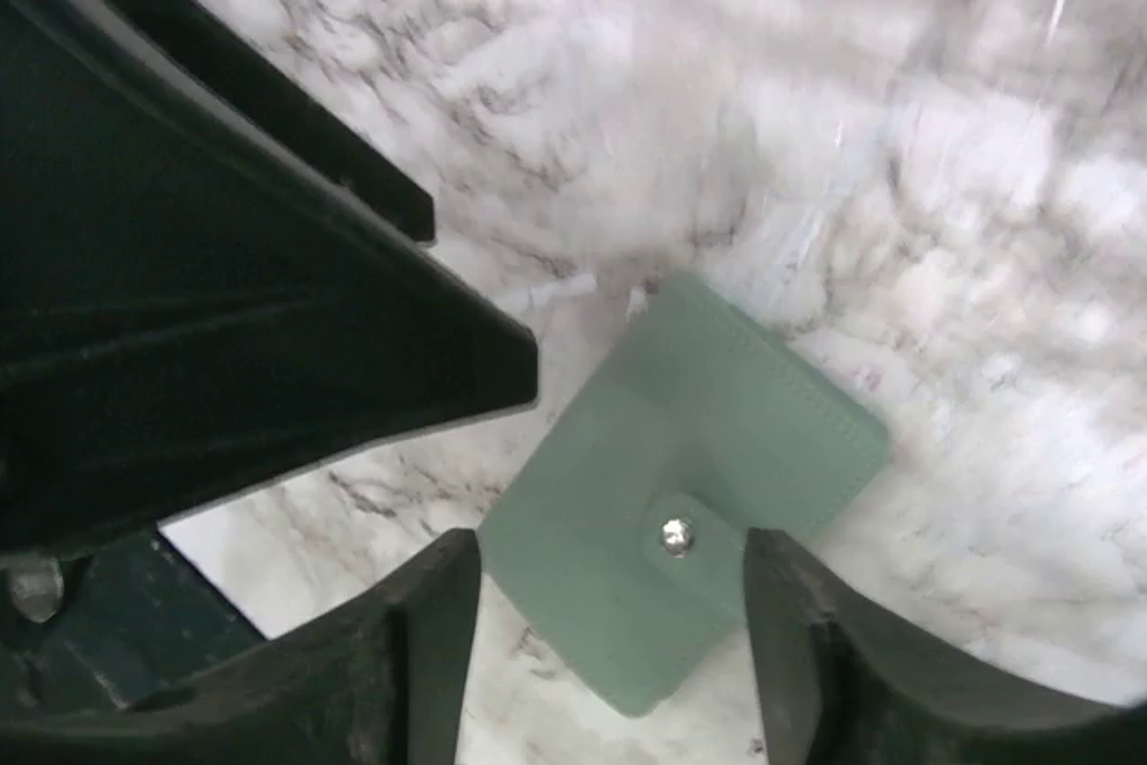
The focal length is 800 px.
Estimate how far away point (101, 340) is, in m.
0.092
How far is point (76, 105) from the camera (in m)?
0.081
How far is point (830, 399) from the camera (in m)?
0.209
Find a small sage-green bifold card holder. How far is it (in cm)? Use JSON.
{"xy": [705, 444], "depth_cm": 21.8}
